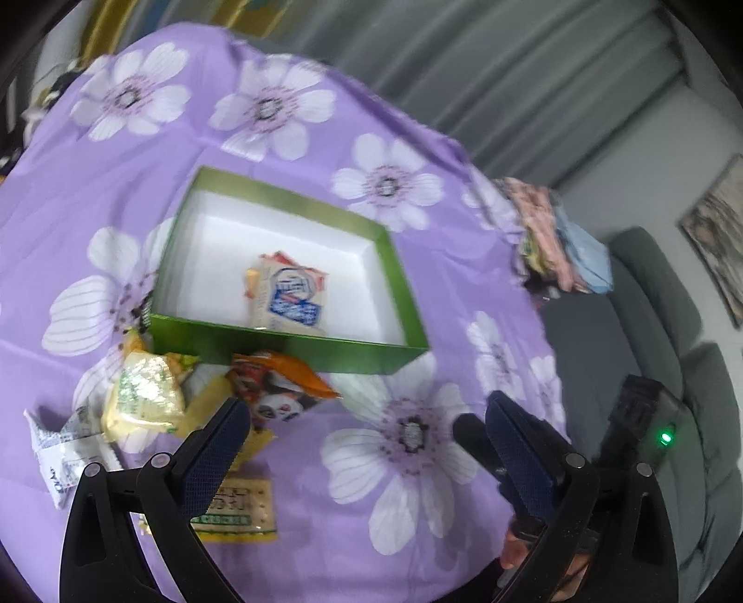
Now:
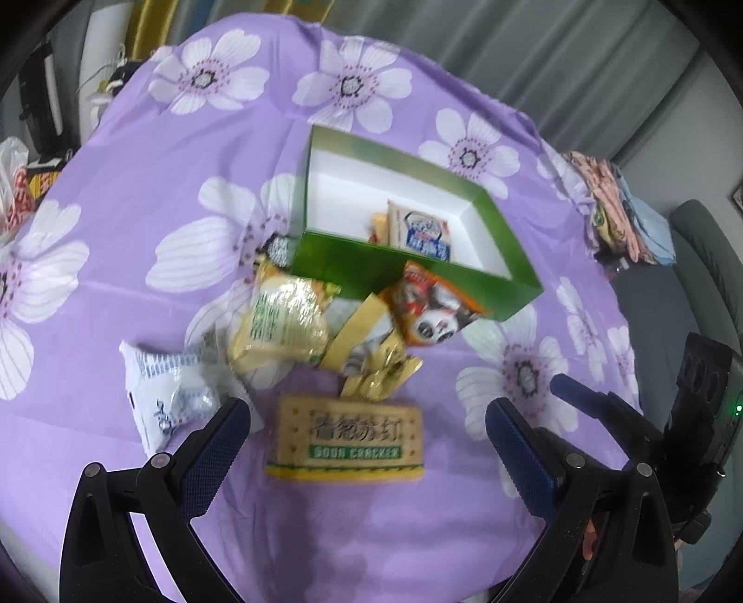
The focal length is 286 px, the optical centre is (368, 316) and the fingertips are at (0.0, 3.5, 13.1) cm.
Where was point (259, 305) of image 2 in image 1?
[123, 380]
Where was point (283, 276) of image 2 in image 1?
[142, 352]
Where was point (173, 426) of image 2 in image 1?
[65, 488]
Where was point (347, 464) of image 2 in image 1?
[201, 527]
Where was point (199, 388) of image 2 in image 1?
[76, 460]
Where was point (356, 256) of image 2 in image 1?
[204, 334]
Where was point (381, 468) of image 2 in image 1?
[233, 533]
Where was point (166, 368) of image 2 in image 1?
[52, 442]
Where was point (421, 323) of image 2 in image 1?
[261, 407]
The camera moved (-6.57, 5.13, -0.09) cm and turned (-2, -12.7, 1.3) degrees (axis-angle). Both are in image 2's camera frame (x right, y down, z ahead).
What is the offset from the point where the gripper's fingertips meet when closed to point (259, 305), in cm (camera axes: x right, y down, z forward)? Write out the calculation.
Match in image 1: (123, 380)
Lens distortion: too large to triangulate
Depth by eye ~ 18.4 cm
Right of the camera ~ -7.4 cm
Down from the camera ~ -0.8 cm
From the fingertips = (right, down, depth) - fingertips = (-7.4, -0.8, 18.4) - (0.0, 3.5, 13.1) = (-7.4, -4.3, 5.3) cm
Would closing now pinch that exact spot? no
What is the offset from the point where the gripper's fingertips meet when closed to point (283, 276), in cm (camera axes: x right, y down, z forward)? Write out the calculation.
Match in image 1: (142, 352)
Lens distortion: too large to triangulate
Depth by eye ~ 19.4 cm
Right of the camera ~ -6.0 cm
Down from the camera ~ -2.8 cm
From the fingertips = (right, down, depth) - fingertips = (-6.0, -2.8, 19.4) - (0.0, 3.5, 13.1) = (-6.0, -6.3, 6.3) cm
Would closing now pinch that exact spot? no
